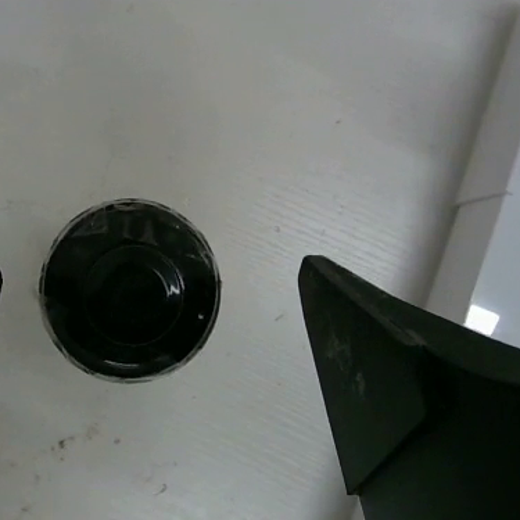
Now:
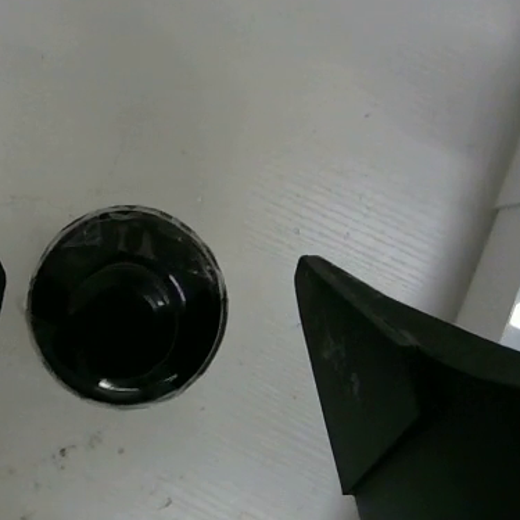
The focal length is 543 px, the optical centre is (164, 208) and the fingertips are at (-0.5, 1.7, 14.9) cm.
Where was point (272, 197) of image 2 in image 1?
[253, 198]
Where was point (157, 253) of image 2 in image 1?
[158, 240]
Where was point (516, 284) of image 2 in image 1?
[476, 274]
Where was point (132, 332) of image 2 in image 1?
[138, 309]
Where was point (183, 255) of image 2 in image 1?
[181, 242]
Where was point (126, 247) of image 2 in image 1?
[131, 235]
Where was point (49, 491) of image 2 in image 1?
[49, 483]
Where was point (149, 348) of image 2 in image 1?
[153, 324]
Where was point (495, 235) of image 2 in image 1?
[456, 229]
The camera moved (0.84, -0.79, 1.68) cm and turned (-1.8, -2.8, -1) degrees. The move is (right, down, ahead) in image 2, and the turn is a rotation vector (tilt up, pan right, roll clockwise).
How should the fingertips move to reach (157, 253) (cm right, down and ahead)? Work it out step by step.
Match in image 1: (158, 240)
Lens distortion: small
Corrected for the turn = (158, 240) rotated by (1.8, 2.8, 1) degrees = (184, 223)
Parallax in y = 223 - 253 = -30 px
Pixels from centre = 223 - 208 = 15 px
Depth = (focal length × move down - pixels from centre × move ahead) / parallax = (543 × (-0.79) - 15 × 1.68) / (-30) = (-428.97 - 25.2) / (-30) = -454.17 / (-30) = 15.1 cm
Right of the camera = (x - centre x) × depth / focal length = (157 - 164) × 15.1 / 543 = -0.2 cm
Down from the camera = (y - centre y) × depth / focal length = (253 - 208) × 15.1 / 543 = 1.3 cm
From the fingertips = (right, down, depth) - fingertips = (-0.2, 1.3, 15.1) - (-0.5, 1.7, 14.9) = (0.3, -0.4, 0.2) cm
Between the fingers? yes
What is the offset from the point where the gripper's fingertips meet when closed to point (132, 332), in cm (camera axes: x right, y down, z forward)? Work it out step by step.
Match in image 1: (138, 309)
Lens distortion: small
Corrected for the turn = (138, 309) rotated by (1.8, 2.8, 1) degrees = (163, 291)
Parallax in y = 291 - 332 = -41 px
Pixels from centre = 291 - 208 = 83 px
Depth = (focal length × move down - pixels from centre × move ahead) / parallax = (543 × (-0.79) - 83 × 1.68) / (-41) = (-428.97 - 139.44) / (-41) = -568.41 / (-41) = 13.9 cm
Right of the camera = (x - centre x) × depth / focal length = (132 - 164) × 13.9 / 543 = -0.8 cm
Down from the camera = (y - centre y) × depth / focal length = (332 - 208) × 13.9 / 543 = 3.2 cm
From the fingertips = (right, down, depth) - fingertips = (-0.8, 3.2, 13.9) - (-0.5, 1.7, 14.9) = (-0.3, 1.5, -1.0) cm
Between the fingers? yes
